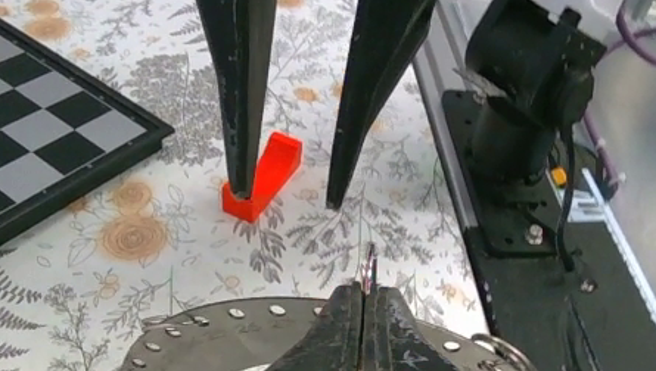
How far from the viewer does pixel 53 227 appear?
1.453 feet

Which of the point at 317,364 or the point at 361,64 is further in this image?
the point at 361,64

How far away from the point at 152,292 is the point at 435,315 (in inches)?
7.26

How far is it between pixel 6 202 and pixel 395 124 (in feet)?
1.011

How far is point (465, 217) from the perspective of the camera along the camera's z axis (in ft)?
1.589

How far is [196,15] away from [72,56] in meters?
0.132

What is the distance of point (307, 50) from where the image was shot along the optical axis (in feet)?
2.085

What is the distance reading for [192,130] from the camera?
0.531 metres

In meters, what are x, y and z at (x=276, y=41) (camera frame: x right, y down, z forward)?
(-0.049, -0.141, 0.641)

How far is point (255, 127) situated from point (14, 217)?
287mm

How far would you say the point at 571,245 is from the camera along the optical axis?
46.9 cm

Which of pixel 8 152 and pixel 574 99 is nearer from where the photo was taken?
pixel 574 99

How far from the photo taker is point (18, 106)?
1.638 feet

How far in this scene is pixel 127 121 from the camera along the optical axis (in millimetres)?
499

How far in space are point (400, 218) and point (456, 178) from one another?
68 millimetres

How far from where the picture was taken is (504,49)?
16.98 inches

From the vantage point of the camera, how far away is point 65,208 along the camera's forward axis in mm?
456

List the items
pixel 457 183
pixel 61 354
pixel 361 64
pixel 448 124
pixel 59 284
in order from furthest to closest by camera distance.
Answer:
pixel 448 124 → pixel 457 183 → pixel 59 284 → pixel 61 354 → pixel 361 64

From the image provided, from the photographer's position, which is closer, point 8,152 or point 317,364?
point 317,364

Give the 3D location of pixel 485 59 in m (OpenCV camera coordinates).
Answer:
(0.112, -0.088, 0.444)

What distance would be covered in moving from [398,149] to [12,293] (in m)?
0.305

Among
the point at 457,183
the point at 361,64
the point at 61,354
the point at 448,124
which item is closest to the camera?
the point at 361,64

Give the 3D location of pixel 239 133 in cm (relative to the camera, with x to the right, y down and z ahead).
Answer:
(-2.5, -1.5, 19.1)
